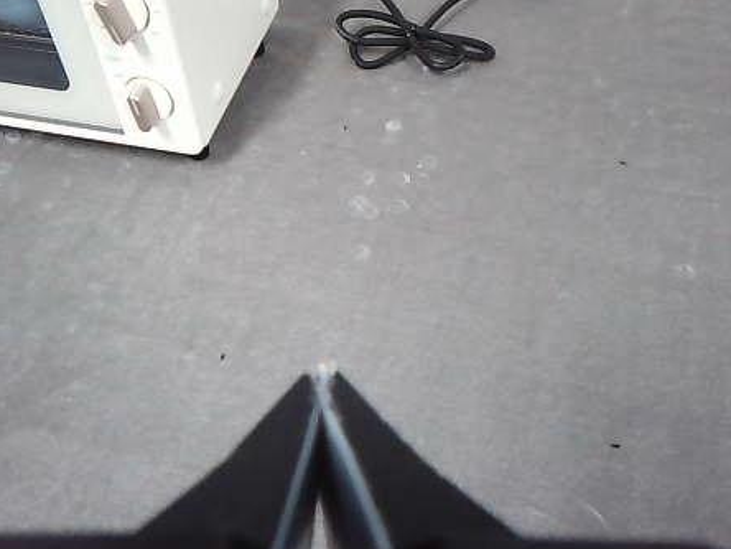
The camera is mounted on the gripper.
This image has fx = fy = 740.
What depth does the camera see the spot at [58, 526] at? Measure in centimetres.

Maybe 41.9 centimetres.

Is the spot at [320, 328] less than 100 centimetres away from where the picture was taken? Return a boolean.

True

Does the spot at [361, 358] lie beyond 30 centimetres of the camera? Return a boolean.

True

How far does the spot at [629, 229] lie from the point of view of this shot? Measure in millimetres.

It's about 554 millimetres away.

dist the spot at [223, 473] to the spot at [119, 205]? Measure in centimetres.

About 51.4 centimetres.

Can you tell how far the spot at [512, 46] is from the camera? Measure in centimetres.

69.0 centimetres from the camera.

